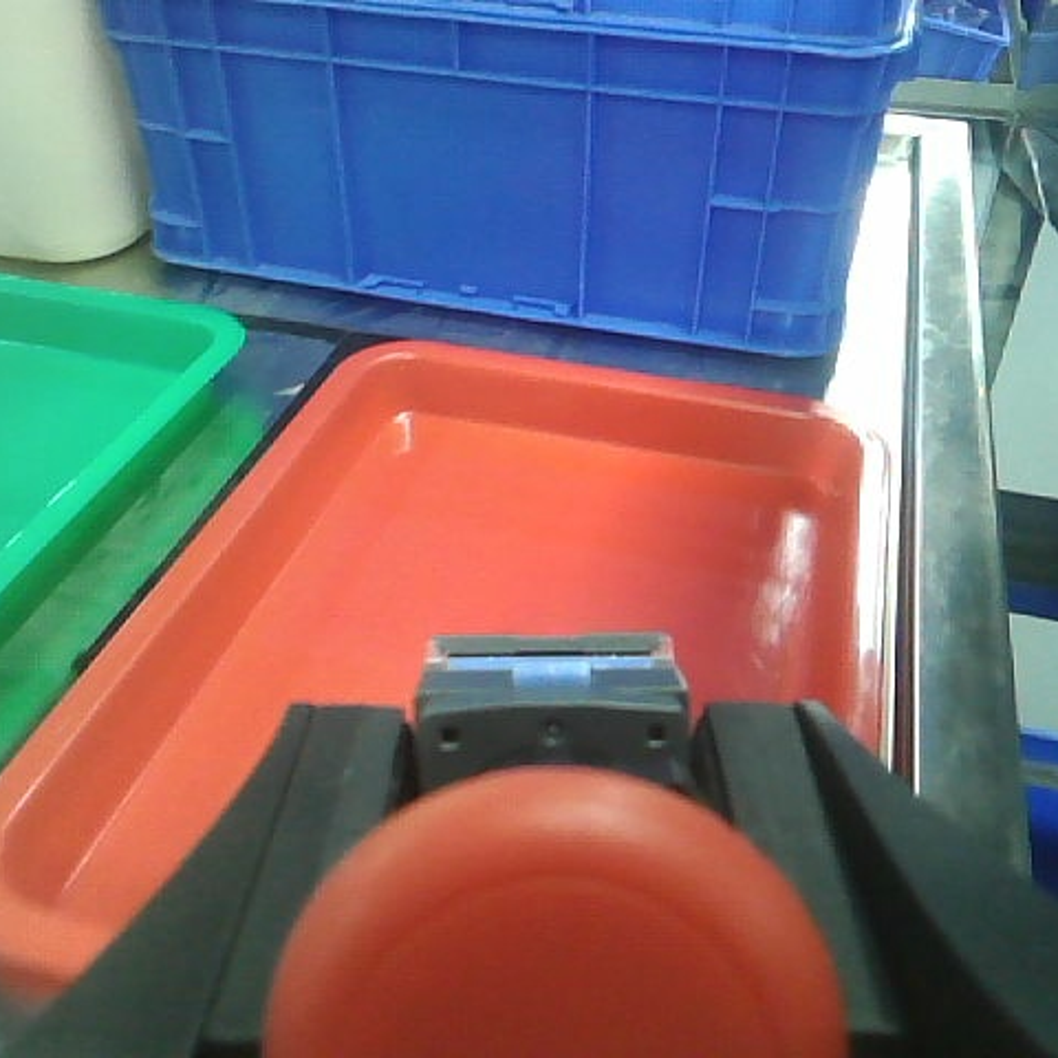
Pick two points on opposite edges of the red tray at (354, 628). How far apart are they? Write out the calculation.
Real size: about 33.2 cm
Endpoints: (47, 719), (884, 472)
Size in the image = sqrt((884 - 47)^2 + (719 - 472)^2) = 873 px
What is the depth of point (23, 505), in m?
0.483
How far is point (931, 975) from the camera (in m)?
0.077
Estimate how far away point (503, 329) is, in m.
0.617
